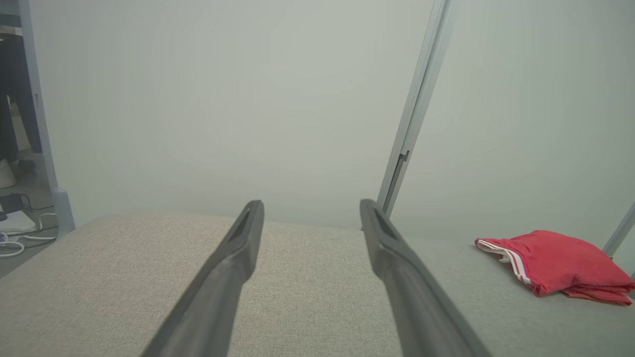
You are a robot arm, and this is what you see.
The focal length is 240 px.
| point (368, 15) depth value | 23 in |
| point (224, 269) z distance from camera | 3 in |
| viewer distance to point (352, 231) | 20 in |
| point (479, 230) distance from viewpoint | 34 in |
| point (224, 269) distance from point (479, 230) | 40 in |
